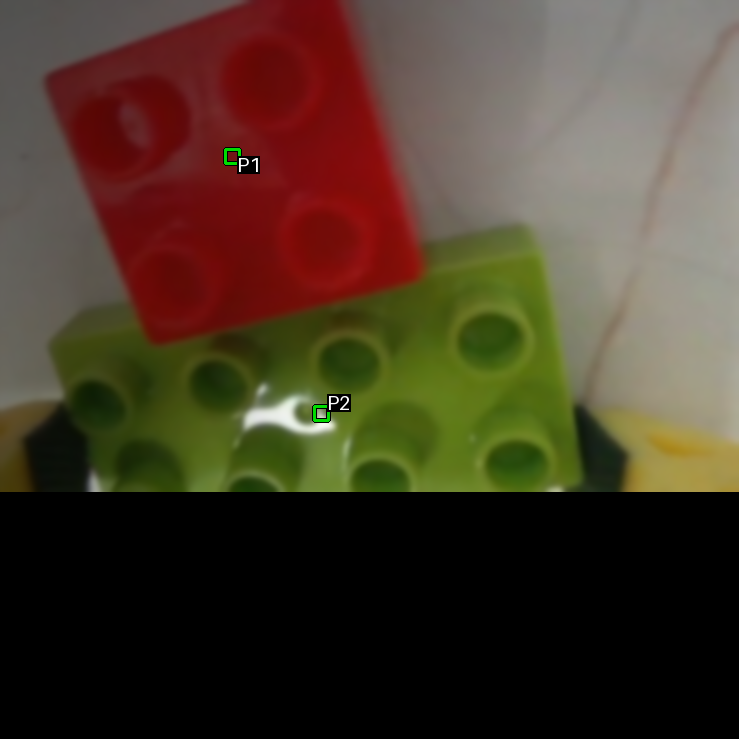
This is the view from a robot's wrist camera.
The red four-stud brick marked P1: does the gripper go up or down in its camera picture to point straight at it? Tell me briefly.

Up from the camera's view.

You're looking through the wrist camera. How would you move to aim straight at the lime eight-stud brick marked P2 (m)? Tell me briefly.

0.001 m to the left and 0.007 m up.

